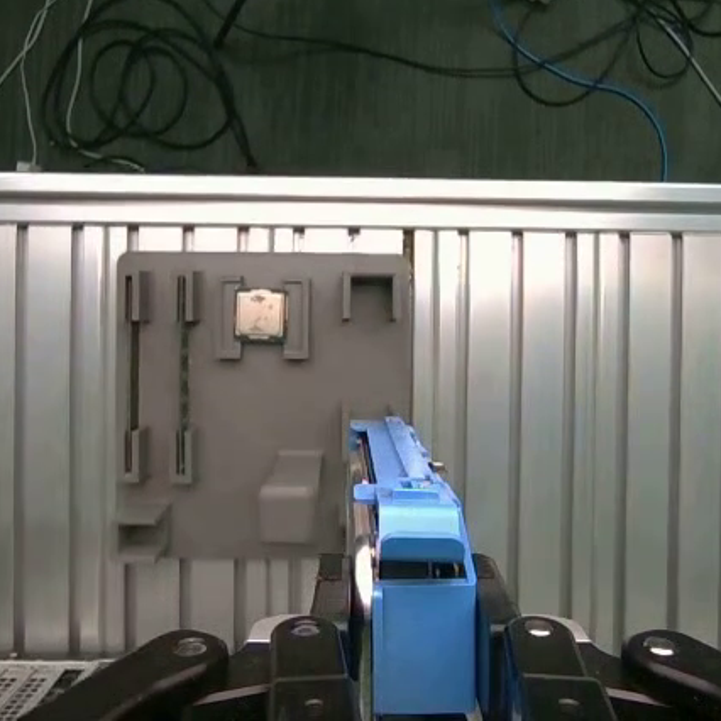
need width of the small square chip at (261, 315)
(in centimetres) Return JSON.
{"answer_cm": 3.4}
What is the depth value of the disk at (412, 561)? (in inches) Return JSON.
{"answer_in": 5.5}
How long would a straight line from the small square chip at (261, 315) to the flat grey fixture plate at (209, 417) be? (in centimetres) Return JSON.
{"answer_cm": 8.3}
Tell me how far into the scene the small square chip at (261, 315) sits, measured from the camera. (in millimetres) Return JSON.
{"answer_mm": 465}
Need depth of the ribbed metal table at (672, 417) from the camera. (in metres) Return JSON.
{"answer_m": 0.494}
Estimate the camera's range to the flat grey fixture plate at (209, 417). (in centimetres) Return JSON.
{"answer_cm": 47.6}
